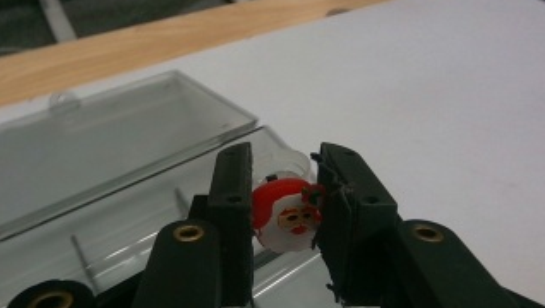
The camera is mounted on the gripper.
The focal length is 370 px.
Input: Any small round Santa-face trinket in view?
Output: yes
Input: The point at column 31, row 197 vs the point at column 441, row 192, which is nearer the lens?
Output: the point at column 31, row 197
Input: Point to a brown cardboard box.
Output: brown cardboard box not visible
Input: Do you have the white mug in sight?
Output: no
